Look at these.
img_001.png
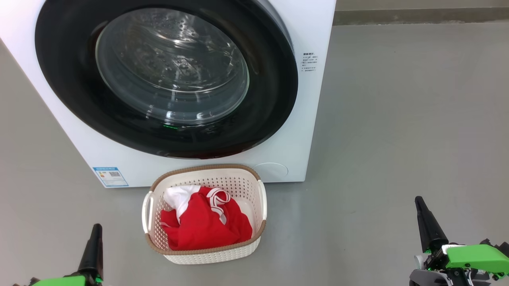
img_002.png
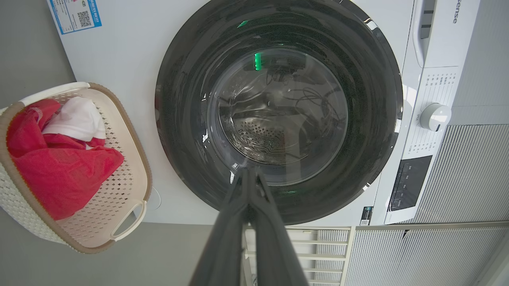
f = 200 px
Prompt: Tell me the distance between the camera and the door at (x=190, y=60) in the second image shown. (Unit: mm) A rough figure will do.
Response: about 339 mm

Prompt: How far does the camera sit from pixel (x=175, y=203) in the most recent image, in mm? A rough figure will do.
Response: about 517 mm

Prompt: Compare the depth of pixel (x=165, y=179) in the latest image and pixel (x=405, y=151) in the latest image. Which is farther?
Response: pixel (x=165, y=179) in the latest image

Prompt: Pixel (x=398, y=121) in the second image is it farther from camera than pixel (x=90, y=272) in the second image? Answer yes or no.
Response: no

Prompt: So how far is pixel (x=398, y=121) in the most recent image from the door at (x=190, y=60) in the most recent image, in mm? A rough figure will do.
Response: about 375 mm

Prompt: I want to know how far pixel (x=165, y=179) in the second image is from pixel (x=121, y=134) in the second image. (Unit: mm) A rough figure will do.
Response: about 148 mm

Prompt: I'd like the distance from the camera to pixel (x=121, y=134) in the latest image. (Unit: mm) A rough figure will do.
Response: about 420 mm

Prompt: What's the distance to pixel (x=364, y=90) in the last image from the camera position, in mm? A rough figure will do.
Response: about 326 mm

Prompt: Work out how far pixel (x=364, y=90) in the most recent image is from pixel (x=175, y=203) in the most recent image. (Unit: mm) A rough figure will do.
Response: about 511 mm

